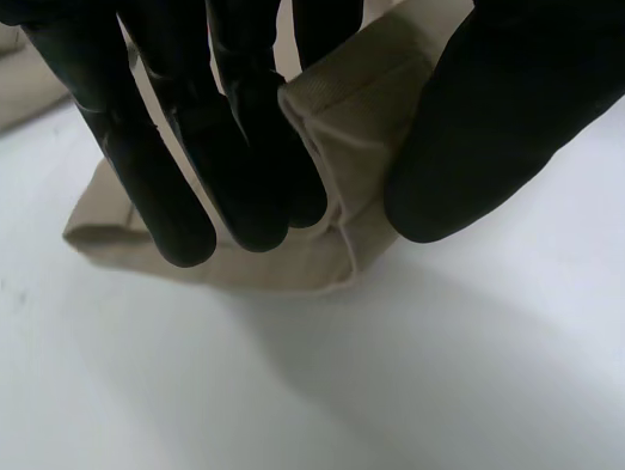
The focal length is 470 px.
farther from camera (the surface at <73, 209> vs the surface at <236, 376>): the surface at <73, 209>
farther from camera (the surface at <60, 229> vs the surface at <252, 439>): the surface at <60, 229>
farther from camera (the surface at <23, 139> vs the surface at <30, 427>): the surface at <23, 139>
real distance the surface at <236, 376> to the surface at <567, 172>: 16 centimeters
distance from camera to the surface at <567, 172>: 19 centimeters
